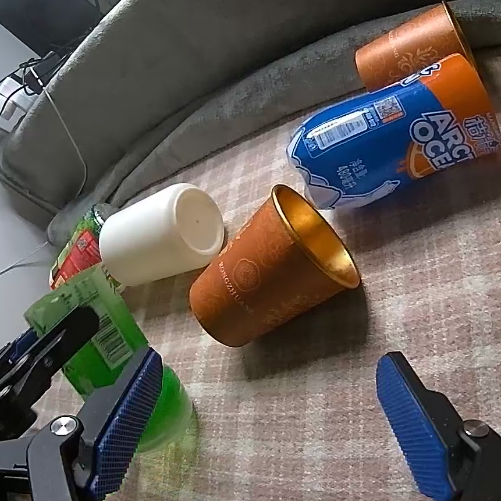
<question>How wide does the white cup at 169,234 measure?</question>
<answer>Approx. 65 mm.</answer>
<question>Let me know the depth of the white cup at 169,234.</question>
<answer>Approx. 253 mm.</answer>
